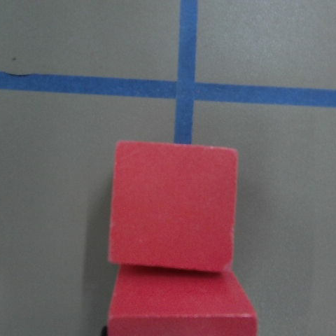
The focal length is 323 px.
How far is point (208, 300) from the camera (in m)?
0.117
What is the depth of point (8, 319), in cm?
18.3
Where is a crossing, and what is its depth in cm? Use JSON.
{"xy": [187, 88], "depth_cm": 18.2}
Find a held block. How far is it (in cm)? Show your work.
Pixel: (179, 301)
Opposite edges: (111, 301), (249, 301)
Size in the image = 249 − 111 = 138 px
Physical size ≈ 5.0 cm
Distance = focal length × physical size / size in the image = 323 × 5.0 / 138 = 11.7 cm
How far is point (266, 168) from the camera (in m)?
0.180
